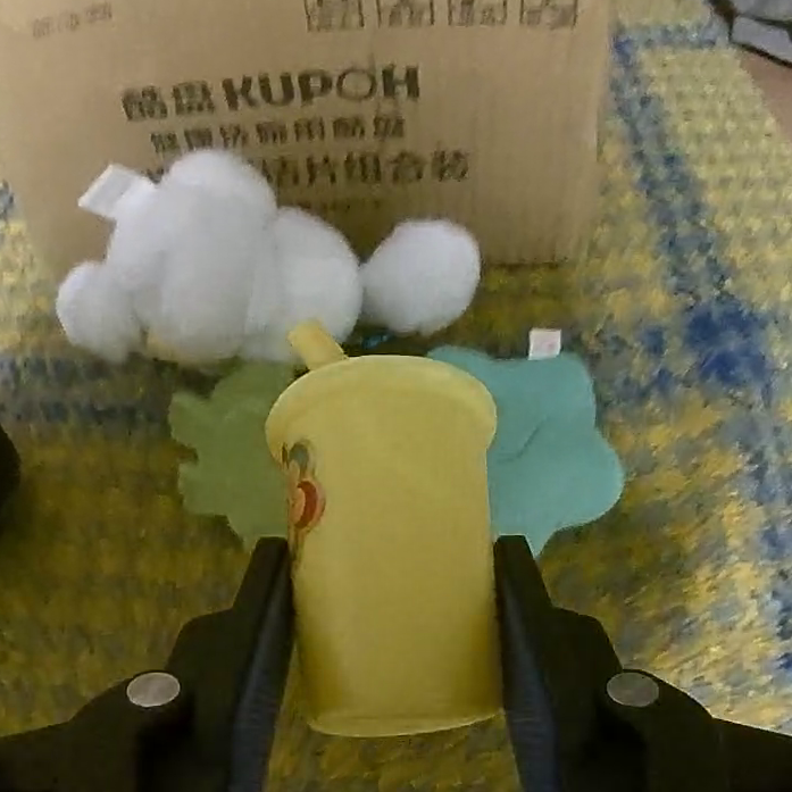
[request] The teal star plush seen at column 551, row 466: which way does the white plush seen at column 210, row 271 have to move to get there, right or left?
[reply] Right.
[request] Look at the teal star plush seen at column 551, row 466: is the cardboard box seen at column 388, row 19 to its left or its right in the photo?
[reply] Left.
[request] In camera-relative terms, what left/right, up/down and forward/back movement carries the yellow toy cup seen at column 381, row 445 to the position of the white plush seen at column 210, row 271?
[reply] Left by 0.048 m, up by 0.040 m, forward by 0.078 m.
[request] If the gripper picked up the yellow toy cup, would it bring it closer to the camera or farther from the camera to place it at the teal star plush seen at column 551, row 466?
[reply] Farther.
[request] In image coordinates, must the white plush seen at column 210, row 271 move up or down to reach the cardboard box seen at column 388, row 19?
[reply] Up.
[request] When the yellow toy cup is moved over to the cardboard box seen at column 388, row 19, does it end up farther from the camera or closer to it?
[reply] Farther.
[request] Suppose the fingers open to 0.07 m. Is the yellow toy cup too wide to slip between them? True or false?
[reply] False.
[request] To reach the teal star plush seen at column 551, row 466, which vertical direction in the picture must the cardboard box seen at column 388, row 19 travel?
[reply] Down.
